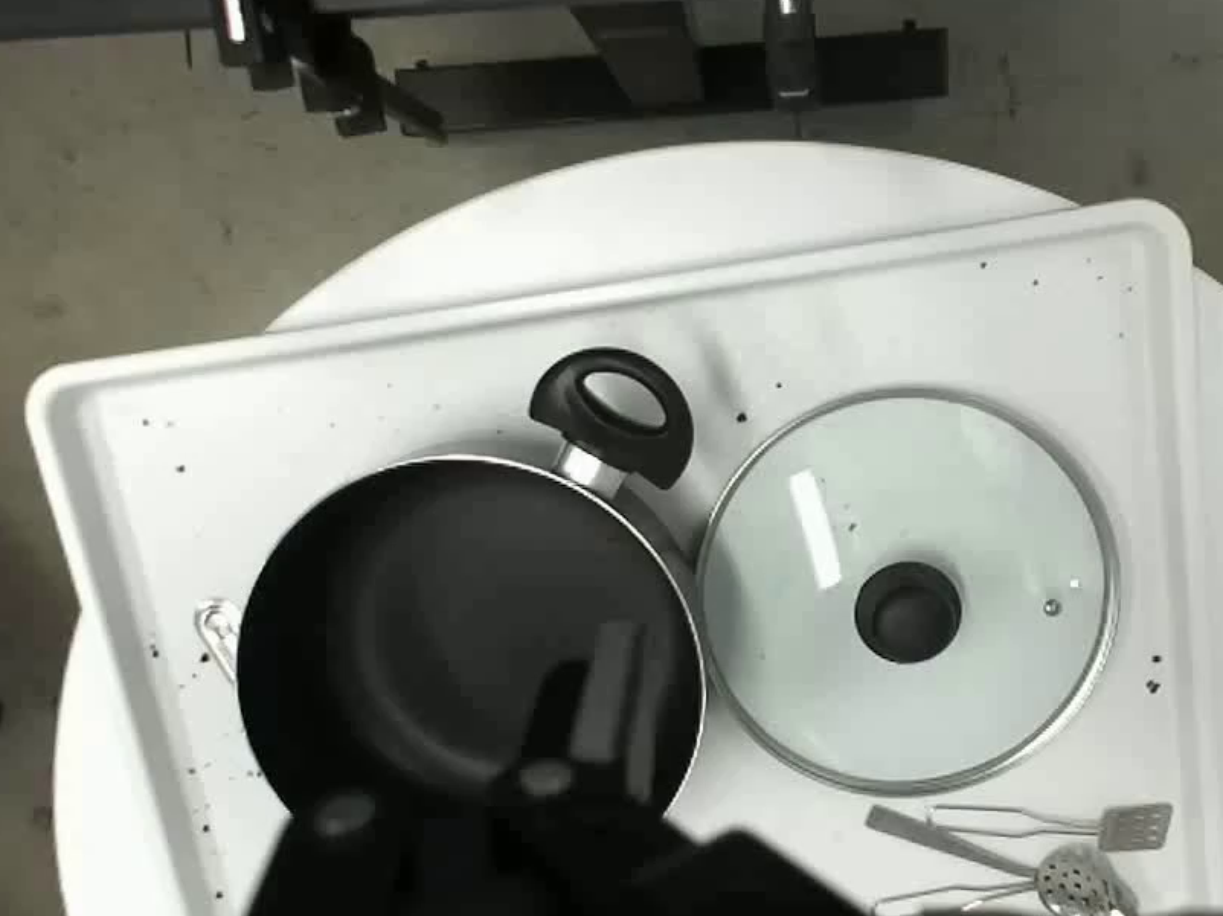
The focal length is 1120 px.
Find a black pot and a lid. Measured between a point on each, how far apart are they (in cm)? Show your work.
Black pot: at (435, 599), depth: about 68.3 cm
Lid: at (909, 610), depth: about 63.0 cm
Offset in the image plane: about 28.2 cm
Depth offset = 68.3 - 63.0 = 5.3 cm
Distance = sqrt(offset in the image plane^2 + depth offset^2) = sqrt(28.2^2 + 5.3^2) = 28.7 cm
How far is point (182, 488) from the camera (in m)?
0.678
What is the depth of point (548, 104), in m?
1.235
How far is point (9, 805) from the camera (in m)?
1.588
